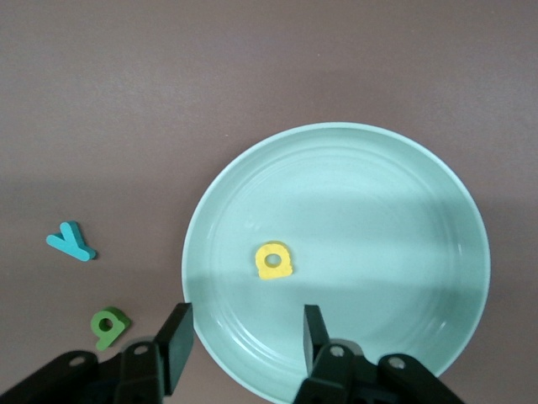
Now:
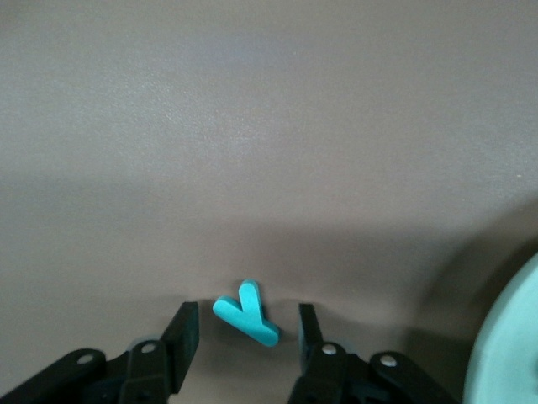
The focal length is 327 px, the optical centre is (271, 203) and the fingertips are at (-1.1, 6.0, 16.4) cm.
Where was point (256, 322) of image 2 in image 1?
[74, 246]
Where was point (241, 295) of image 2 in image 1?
[62, 230]
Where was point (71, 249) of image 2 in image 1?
out of view
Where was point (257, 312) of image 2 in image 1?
[73, 240]
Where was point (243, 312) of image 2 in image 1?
[65, 241]
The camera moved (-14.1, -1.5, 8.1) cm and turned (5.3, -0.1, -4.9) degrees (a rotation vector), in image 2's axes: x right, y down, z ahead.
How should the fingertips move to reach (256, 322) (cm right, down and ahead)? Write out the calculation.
Match in image 1: (74, 246)
Lens distortion: small
Without the rotation = (74, 246) rotated by (-5.3, 0.1, 4.9) degrees = (68, 260)
Parallax in x = 68 - 256 = -188 px
Pixels from centre = 68 - 271 = -203 px
Depth = (focal length × move right - pixels from centre × move ahead) / parallax = (327 × (-14.1) - (-203) × 8.1) / (-188) = (-4610.7 - (-1644.3)) / (-188) = -2966.4 / (-188) = 15.8 cm
Right of the camera = (x - centre x) × depth / focal length = (256 - 271) × 15.8 / 327 = -0.7 cm
Down from the camera = (y - centre y) × depth / focal length = (322 - 203) × 15.8 / 327 = 5.7 cm
From the fingertips = (right, down, depth) - fingertips = (-0.7, 5.7, 15.8) - (-1.1, 6.0, 16.4) = (0.4, -0.3, -0.6) cm
Between the fingers? yes
